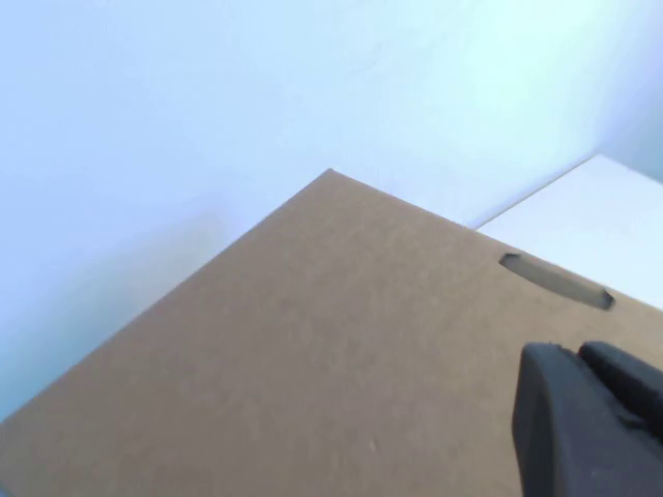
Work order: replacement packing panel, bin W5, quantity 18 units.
Now determine: the point at <367, 59> or the point at <414, 341>, which is farther from the camera?
=> The point at <367, 59>.
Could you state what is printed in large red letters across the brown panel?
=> There are no large red letters on the brown panel, as its surface appears plain.
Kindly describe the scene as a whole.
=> A plain brown board with an elongated slot occupies much of the lower part of the view, with one corner pointing upward. Behind it are pale bluish-white surfaces. A dark object, probably part of the gripper, intrudes at the lower right.
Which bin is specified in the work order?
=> The work order specifies bin W5.
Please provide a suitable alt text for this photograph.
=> A flat brown panel with a slot near one edge lies at an angle against a pale bluish-white background.
Could you tell me how far apart the point at <661, 176> and the slotted brown cardboard panel seen at <311, 361> really are?
=> 92.7 cm.
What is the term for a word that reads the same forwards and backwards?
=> A palindrome
What is the distance between the camera and the slotted brown cardboard panel seen at <311, 361>?
=> 32.5 cm.
